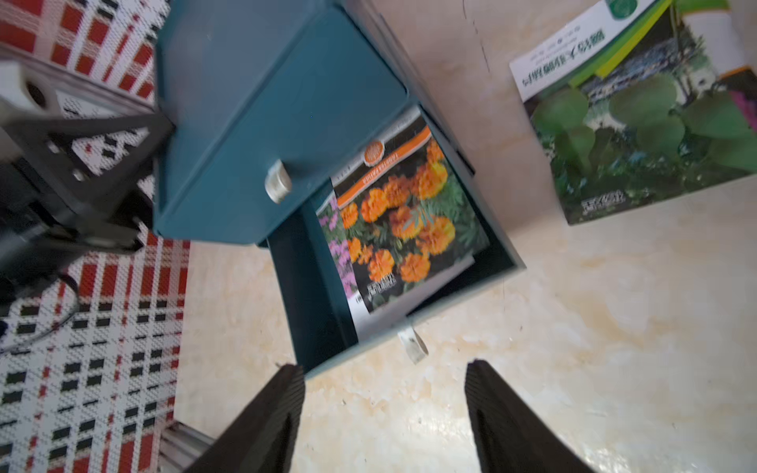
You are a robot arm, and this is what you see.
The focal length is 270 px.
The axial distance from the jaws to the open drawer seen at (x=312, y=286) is 15 centimeters.
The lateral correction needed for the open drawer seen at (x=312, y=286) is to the left.
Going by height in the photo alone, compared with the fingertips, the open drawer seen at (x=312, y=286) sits higher.
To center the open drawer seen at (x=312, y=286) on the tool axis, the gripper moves 7 centimeters to the left and 7 centimeters down.
